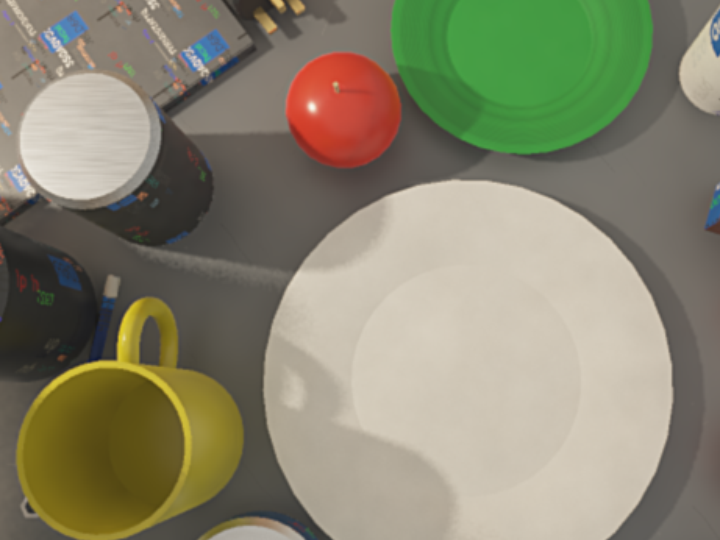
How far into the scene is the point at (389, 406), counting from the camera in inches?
19.3 inches
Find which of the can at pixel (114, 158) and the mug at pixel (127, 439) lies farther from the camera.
The mug
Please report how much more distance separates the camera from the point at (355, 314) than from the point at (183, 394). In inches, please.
3.4 inches
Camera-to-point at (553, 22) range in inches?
20.4 inches
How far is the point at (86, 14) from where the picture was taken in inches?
21.2 inches
